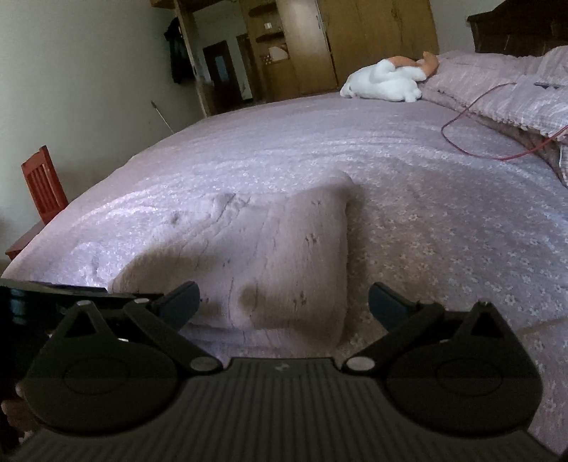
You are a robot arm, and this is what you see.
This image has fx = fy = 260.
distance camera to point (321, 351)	19.1 cm
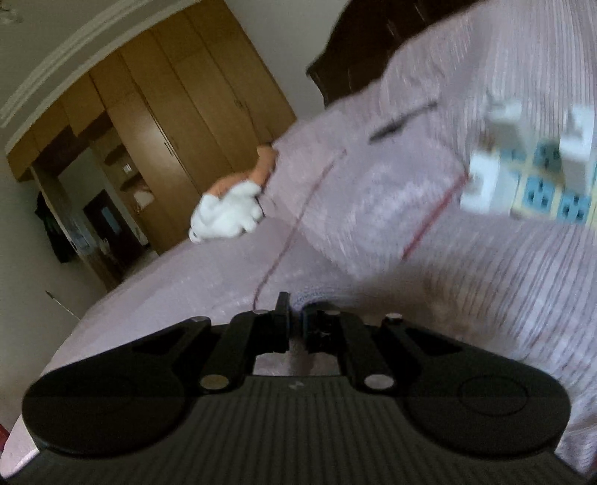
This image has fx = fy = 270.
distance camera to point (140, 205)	264.7 cm
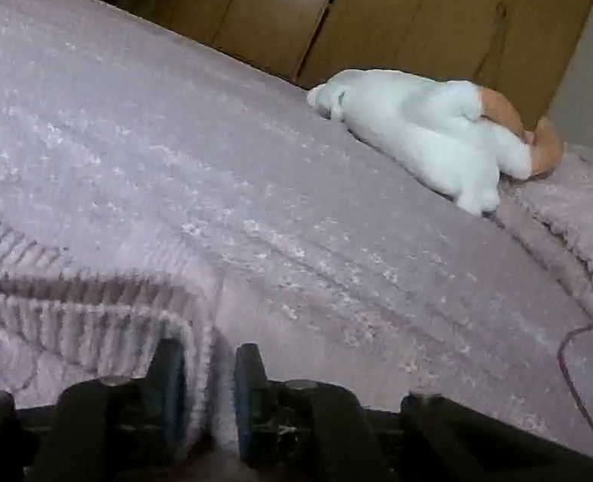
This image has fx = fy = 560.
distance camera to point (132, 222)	29.5 cm
